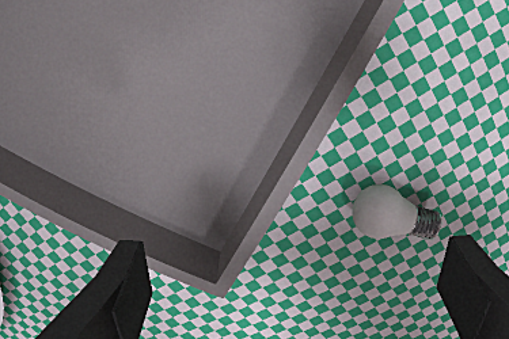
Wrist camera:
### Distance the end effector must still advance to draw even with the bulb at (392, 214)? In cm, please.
7.4 cm

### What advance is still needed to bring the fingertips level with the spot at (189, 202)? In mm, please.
99 mm

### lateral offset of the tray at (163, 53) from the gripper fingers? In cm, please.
left: 5.9 cm

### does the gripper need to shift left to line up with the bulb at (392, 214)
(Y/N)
N

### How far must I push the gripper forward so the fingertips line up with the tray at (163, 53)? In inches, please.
3.9 in

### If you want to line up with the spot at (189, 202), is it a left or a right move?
left

